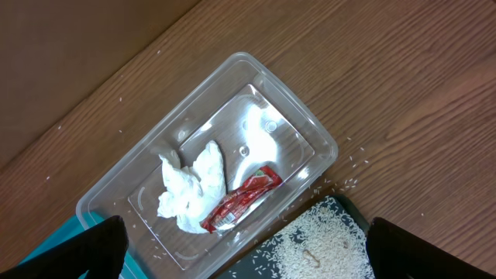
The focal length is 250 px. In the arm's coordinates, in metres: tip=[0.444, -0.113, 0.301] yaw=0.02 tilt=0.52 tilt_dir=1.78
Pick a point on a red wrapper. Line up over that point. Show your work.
Red wrapper: at (264, 180)
Spot straight below the gripper: (267, 176)
Error right in the picture ≈ -0.005 m
Error up in the picture ≈ -0.007 m
Picture right, in the arm's axes = (cos(yaw), sin(yaw)) = (cos(0.02), sin(0.02)) = (1.000, 0.020)
Picture up, in the arm's axes = (-sin(yaw), cos(yaw)) = (-0.020, 1.000)
Move = error right × picture right + error up × picture up = -0.005 × (1.000, 0.020) + (-0.007) × (-0.020, 1.000) = (-0.005, -0.007) m
New position = tip + move = (0.444, -0.113) + (-0.005, -0.007) = (0.439, -0.120) m
Length of the move = √((-0.005)² + (-0.007)²) = 0.009 m
Already lined up (within 0.02 m)? 0.009 < 0.02, so yes
